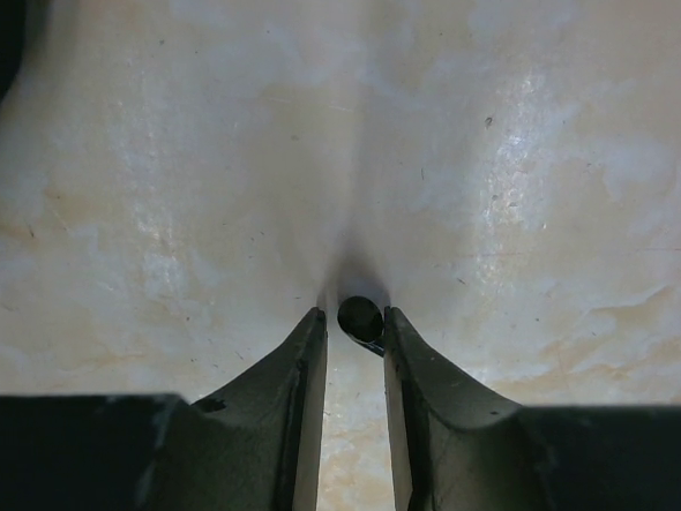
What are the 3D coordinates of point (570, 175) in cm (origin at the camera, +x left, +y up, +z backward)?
(-6.8, 2.4, -13.1)

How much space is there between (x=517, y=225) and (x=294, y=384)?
9.0 cm

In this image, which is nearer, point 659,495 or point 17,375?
point 659,495

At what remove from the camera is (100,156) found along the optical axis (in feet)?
0.419

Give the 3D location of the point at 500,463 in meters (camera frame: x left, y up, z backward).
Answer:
(-0.013, -0.017, -0.036)

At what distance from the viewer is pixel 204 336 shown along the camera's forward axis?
6.16 inches

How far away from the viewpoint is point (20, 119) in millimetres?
123

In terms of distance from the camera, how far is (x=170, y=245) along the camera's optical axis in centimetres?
14.0

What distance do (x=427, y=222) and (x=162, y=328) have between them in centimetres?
9.6

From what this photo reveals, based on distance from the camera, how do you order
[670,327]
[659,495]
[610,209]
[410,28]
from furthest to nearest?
[670,327] → [610,209] → [410,28] → [659,495]

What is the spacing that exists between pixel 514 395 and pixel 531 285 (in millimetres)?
49

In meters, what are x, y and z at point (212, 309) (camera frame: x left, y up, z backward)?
(0.043, -0.018, -0.151)

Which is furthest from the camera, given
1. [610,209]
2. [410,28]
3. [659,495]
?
[610,209]

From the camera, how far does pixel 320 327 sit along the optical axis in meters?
0.126

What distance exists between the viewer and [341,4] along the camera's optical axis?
0.111 m

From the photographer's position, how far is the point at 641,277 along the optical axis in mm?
147

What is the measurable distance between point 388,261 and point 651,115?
8.6 centimetres

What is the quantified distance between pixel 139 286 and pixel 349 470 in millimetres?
114

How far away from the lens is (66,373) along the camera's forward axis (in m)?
0.163

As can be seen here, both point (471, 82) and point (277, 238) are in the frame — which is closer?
point (471, 82)

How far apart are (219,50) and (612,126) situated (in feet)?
0.359

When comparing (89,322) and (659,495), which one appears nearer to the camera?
(659,495)

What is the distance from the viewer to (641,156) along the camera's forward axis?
12.9cm
